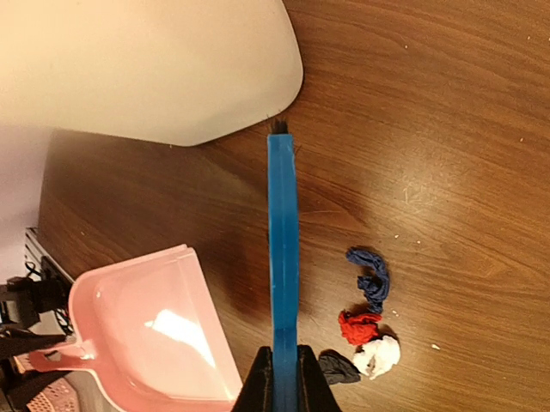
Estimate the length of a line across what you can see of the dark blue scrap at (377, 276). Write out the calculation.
Actual span ≈ 3.0 cm
Edges: (357, 284), (388, 272)
Span in the image = √((388 − 357)² + (284 − 272)²) = 33 px
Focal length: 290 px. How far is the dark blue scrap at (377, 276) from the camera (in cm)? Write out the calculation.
Depth = focal length × actual span / span in the image = 290 × 3.0 / 33 = 26.4 cm
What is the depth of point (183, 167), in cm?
34.0
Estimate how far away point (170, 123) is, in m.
0.22
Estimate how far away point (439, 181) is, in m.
0.24
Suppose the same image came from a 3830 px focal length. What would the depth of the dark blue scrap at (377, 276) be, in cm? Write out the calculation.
Depth = focal length × actual span / span in the image = 3830 × 3.0 / 33 = 348.2 cm
